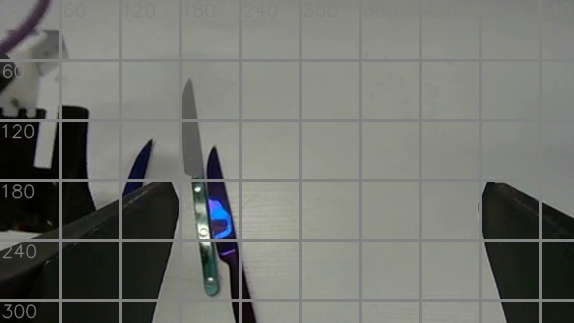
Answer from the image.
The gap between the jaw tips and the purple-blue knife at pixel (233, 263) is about thirty-four centimetres.
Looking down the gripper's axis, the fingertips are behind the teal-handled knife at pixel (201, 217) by seventeen centimetres.
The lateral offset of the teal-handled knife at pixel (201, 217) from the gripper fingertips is twelve centimetres to the left.
